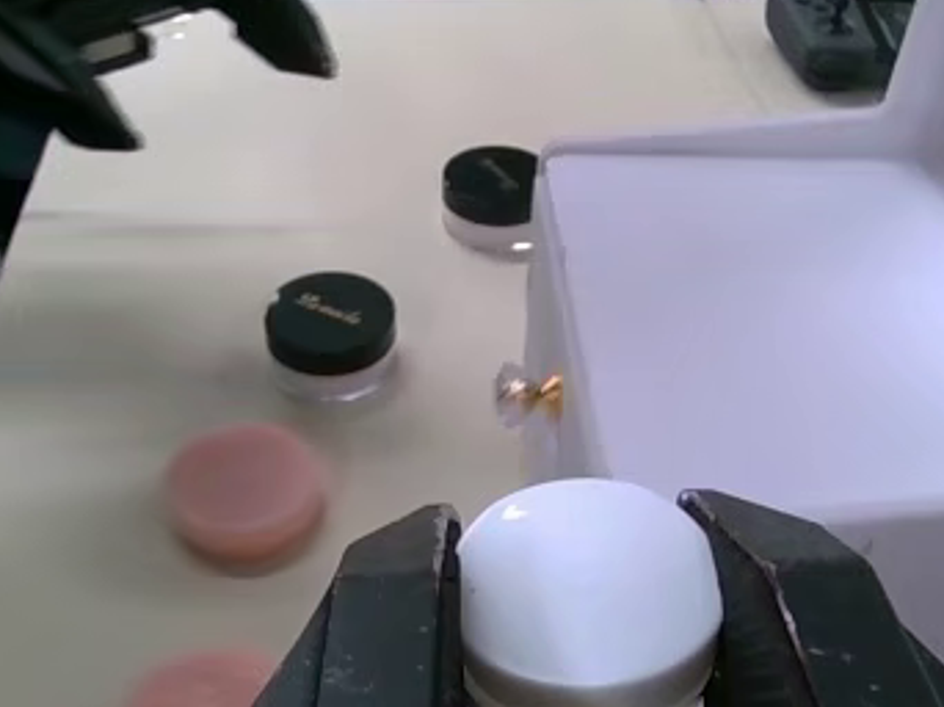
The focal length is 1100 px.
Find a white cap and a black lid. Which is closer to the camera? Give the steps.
White cap: pixel (589, 575), depth ≈ 8.6 cm
Black lid: pixel (329, 321), depth ≈ 42.7 cm
Compare the depths: 8.6 < 42.7
Answer: white cap
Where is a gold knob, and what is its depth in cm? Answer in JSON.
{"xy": [520, 396], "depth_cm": 30.9}
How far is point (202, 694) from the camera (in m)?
0.322
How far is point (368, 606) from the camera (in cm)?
7.7
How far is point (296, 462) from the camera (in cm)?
38.8
